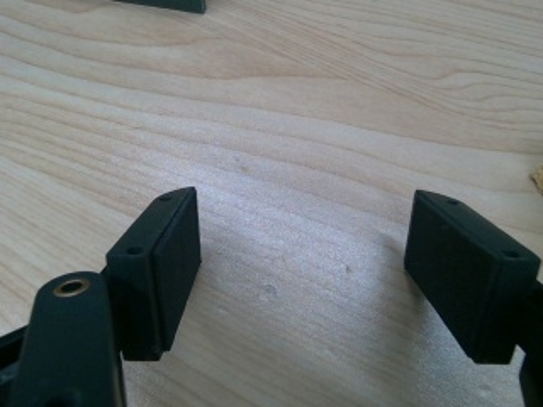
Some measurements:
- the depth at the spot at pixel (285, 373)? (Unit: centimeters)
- 9.4 centimeters
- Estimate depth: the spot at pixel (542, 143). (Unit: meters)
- 0.128 meters
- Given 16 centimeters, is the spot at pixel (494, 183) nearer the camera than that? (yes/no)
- Yes
